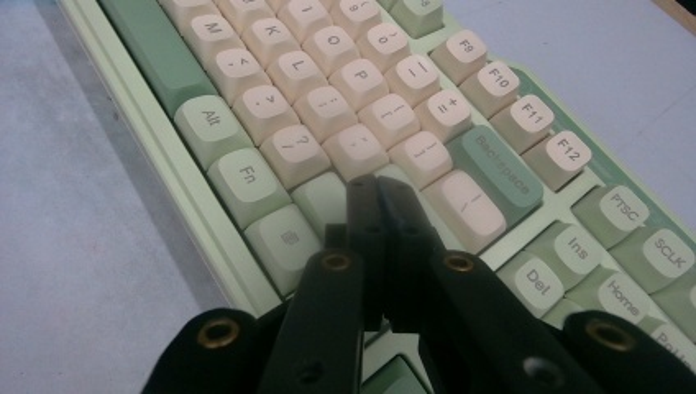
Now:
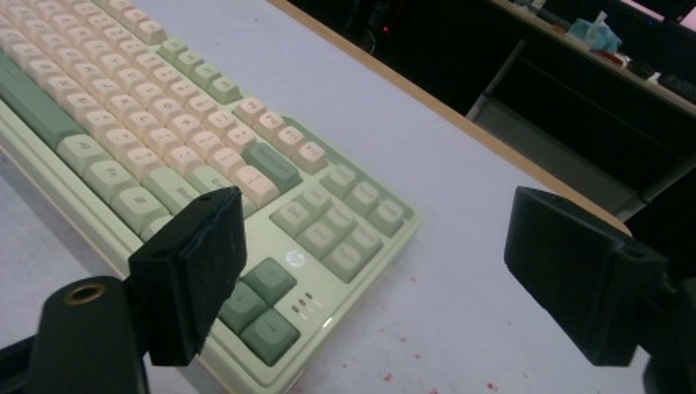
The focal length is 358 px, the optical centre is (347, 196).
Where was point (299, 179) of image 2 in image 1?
[539, 203]
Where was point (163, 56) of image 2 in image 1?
out of view
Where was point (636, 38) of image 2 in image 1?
out of view
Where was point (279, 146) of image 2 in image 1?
[508, 133]
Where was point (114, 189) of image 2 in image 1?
[250, 212]
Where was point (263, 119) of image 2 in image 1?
[484, 75]
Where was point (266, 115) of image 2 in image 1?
[490, 69]
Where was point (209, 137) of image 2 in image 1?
[396, 106]
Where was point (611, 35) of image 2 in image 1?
out of view
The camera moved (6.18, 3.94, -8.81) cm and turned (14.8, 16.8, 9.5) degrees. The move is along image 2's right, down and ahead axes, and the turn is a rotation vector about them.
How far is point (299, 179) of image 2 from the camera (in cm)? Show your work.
Match in image 1: (539, 203)
Lens distortion: small
Without the rotation = (539, 203) rotated by (-14.8, -16.8, -9.5) degrees = (428, 271)
Shift in x = 428 - 299 = 129 px
Pixels from centre = 428 - 347 = 81 px
Depth = (focal length × move right - pixels from centre × move ahead) / shift = (358 × 6.18 - 81 × (-8.81)) / 129 = (2212.44 - (-713.61)) / 129 = 2926.05 / 129 = 22.7 cm
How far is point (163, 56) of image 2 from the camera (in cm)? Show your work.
Match in image 1: out of view, so can't triangulate
Depth by eye ≈ 26.8 cm
